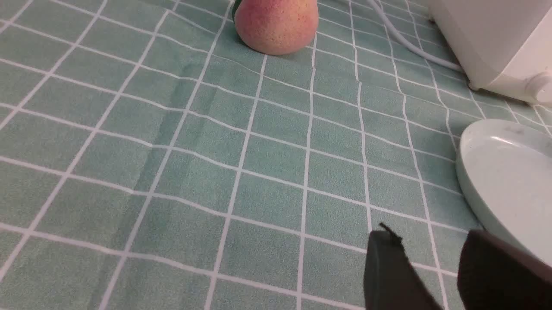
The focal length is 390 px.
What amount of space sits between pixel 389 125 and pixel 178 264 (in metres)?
0.23

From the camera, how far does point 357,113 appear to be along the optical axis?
348mm

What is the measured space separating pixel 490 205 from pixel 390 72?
6.91 inches

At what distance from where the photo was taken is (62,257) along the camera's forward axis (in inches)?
7.32

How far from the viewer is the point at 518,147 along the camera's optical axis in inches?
15.28

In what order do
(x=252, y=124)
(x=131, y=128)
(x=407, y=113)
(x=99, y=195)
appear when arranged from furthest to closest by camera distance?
(x=407, y=113) → (x=252, y=124) → (x=131, y=128) → (x=99, y=195)

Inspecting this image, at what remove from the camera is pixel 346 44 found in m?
0.43

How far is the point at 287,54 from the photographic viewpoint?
37.6cm

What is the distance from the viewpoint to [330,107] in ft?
1.12

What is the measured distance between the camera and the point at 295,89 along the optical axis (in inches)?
13.46

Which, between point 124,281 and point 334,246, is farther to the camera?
point 334,246

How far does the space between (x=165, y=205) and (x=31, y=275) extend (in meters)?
0.07

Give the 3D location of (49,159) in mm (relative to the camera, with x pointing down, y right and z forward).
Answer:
(0, -127, 218)

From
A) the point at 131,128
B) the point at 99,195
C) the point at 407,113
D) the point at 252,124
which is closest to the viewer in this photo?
the point at 99,195

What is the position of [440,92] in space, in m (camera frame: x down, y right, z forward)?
(-0.074, 0.177, 0.426)

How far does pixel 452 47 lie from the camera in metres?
0.48

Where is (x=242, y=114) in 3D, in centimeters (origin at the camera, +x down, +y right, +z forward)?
(-3.5, -2.8, 29.7)

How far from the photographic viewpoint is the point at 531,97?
0.43 m

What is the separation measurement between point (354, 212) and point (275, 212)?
0.06 meters

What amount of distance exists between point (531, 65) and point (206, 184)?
37.0 cm

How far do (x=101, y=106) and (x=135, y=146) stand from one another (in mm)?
40

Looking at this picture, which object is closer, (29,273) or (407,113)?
(29,273)
